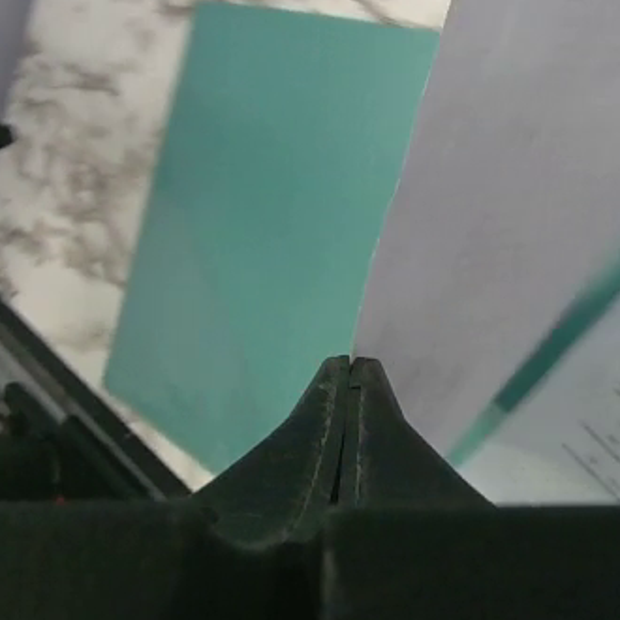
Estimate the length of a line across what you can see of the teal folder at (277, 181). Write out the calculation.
Real span: about 30.7 cm
Edge pixels: (206, 467), (318, 18)
Apparent span = sqrt((318 - 206)^2 + (467 - 18)^2) = 463 px
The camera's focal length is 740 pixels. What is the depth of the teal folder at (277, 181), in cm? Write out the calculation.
Depth = focal length * real span / apparent span = 740 * 30.7 / 463 = 49.1 cm
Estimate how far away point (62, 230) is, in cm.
64.1
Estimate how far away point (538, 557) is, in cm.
3.2
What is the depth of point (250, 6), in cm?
50.6
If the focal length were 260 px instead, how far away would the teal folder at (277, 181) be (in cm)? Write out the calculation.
Depth = focal length * real span / apparent span = 260 * 30.7 / 463 = 17.2 cm
